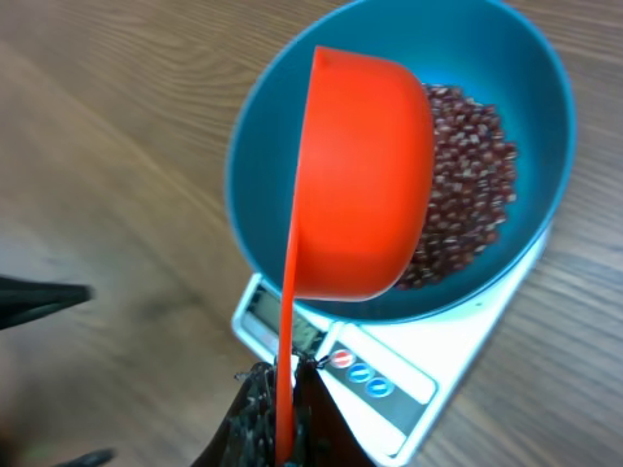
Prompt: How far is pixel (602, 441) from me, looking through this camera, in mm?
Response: Estimated at 220 millimetres.

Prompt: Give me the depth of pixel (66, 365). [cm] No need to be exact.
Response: Approximately 41 centimetres.

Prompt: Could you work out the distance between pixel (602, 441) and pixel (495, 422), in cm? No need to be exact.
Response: approx 5 centimetres

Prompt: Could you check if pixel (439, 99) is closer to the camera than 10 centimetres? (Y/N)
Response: N

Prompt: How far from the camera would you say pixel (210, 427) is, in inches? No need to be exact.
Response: The camera is 13 inches from pixel (210, 427).

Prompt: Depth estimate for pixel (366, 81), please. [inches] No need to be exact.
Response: 4 inches from the camera.

